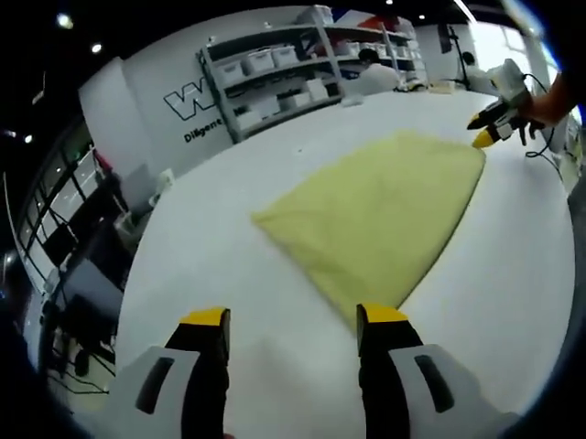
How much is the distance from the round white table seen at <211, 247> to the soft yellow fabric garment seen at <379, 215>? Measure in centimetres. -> I get 22.8 cm.
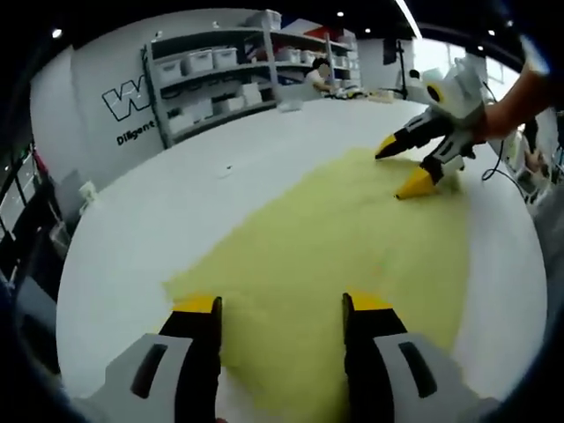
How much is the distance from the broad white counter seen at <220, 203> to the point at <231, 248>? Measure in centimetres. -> I get 9.7 cm.
